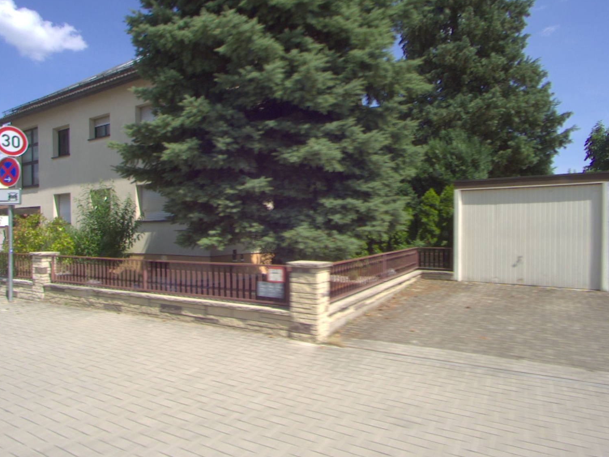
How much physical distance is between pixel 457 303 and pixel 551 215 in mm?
3320

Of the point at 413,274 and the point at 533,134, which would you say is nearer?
the point at 413,274

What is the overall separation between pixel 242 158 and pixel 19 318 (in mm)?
4681

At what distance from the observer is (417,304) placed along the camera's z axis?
7.39 meters

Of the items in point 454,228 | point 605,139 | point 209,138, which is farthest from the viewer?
point 605,139

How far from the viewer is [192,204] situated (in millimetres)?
6756

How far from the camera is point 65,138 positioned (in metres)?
17.1

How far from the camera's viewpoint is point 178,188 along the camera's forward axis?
25.2 feet

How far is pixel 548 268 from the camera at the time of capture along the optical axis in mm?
8921

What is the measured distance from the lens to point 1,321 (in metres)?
6.38

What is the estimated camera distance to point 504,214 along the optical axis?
9344mm

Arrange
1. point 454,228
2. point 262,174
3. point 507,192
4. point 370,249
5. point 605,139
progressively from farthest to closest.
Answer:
point 605,139, point 370,249, point 454,228, point 507,192, point 262,174

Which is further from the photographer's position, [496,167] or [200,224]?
[496,167]

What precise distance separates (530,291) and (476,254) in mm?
1421

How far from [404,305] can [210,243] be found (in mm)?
3692

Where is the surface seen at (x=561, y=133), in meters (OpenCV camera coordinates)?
(8.96, -3.18, 14.38)

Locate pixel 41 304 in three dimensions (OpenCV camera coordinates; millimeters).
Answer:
(-5365, 1491, 7847)

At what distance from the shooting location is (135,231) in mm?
12136

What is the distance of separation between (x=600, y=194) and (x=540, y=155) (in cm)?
597

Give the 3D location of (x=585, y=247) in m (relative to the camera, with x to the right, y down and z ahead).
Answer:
(5.85, 0.39, 8.59)

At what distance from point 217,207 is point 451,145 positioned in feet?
30.4

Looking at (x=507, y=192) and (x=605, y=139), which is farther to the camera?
(x=605, y=139)

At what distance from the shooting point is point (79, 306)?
7.50 m
